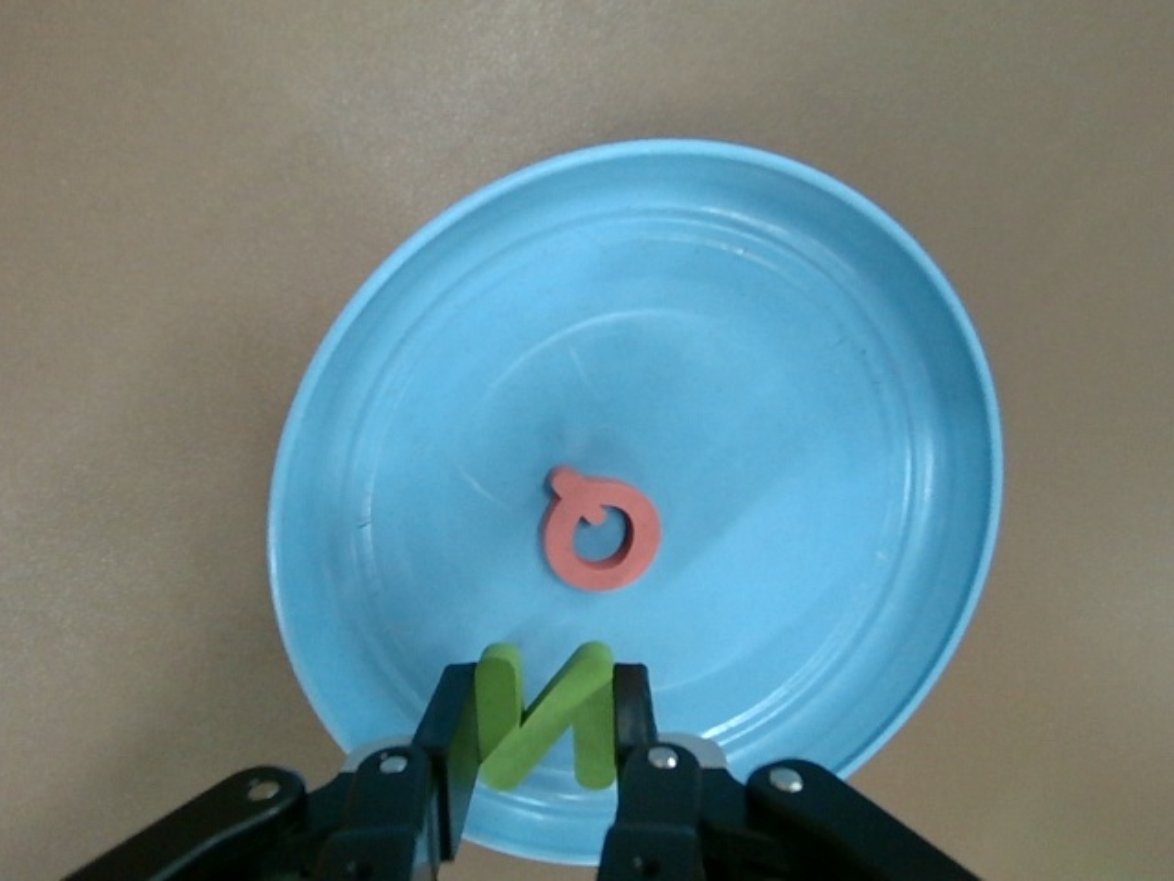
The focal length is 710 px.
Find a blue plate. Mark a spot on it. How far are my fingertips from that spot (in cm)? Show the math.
Where the fingertips would meet: at (544, 702), depth ≈ 16.4 cm
Blue plate: at (694, 322), depth ≈ 19.5 cm
Ahead = object depth - fingertip depth = 19.5 - 16.4 = 3.1 cm
Right of the fingertips ≈ 3.9 cm
Down from the fingertips ≈ -9.3 cm
Total distance = √(ahead² + right² + down²) = √(3.1² + 3.9² + (-9.3)²) = 10.6 cm
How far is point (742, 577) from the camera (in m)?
0.217
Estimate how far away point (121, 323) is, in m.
0.172
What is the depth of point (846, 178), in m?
0.200
